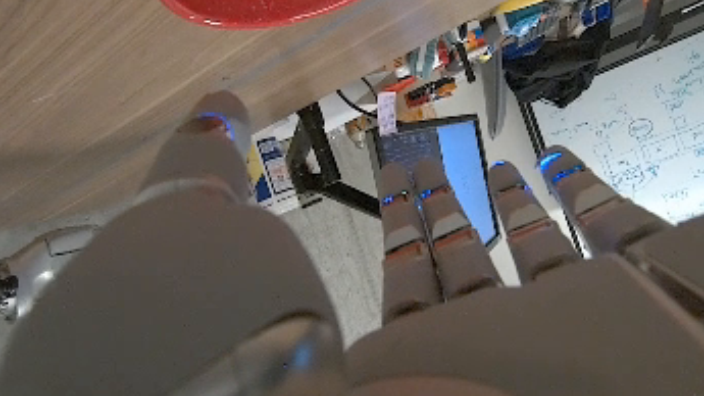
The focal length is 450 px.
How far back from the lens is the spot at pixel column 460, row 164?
It's roughly 45.0 inches from the lens.
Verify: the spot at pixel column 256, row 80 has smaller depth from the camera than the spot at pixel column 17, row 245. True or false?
true
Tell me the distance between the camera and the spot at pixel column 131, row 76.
Looks like 17.7 inches.
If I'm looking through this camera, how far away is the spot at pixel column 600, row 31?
Roughly 59.1 inches from the viewpoint.
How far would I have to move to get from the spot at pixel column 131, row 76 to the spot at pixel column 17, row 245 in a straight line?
They're about 28.7 inches apart.
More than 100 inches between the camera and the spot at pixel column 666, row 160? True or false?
false
